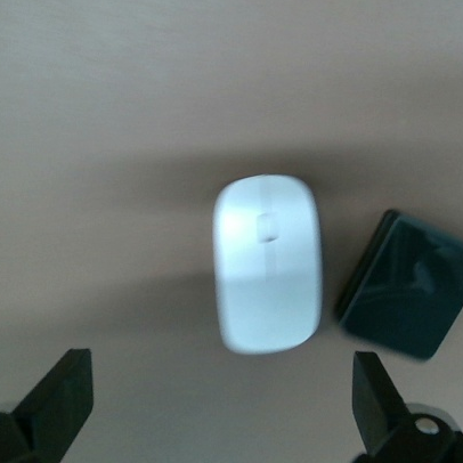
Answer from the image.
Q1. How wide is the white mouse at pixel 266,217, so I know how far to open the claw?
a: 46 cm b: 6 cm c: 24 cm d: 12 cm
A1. b: 6 cm

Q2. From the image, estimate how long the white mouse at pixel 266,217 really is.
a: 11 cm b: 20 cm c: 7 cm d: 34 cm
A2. a: 11 cm

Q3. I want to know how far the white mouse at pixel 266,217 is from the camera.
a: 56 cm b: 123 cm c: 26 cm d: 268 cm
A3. c: 26 cm

